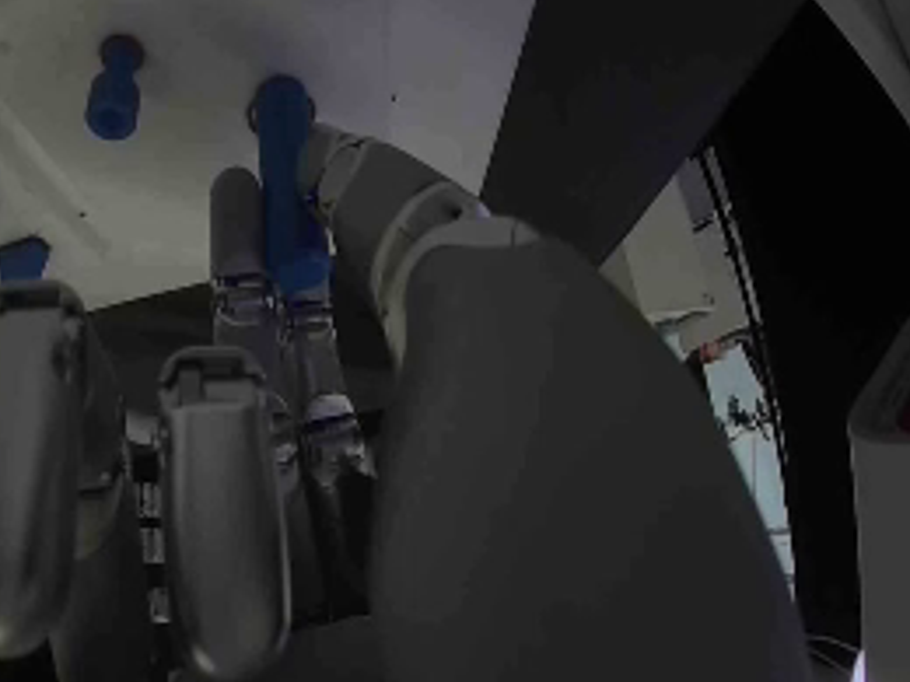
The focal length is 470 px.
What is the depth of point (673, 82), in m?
0.176
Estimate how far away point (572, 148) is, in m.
0.204
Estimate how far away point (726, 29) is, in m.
0.152
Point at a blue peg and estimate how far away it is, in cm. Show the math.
Location: (113, 85)
Endpoints: (107, 136), (127, 37)
Size in pixels = sqrt((127 - 107)**2 + (136 - 37)**2) = 101 px
Actual size ~ 2.2 cm
Depth = focal length * actual size / size in pixels = 470 * 2.2 / 101 = 10.2 cm
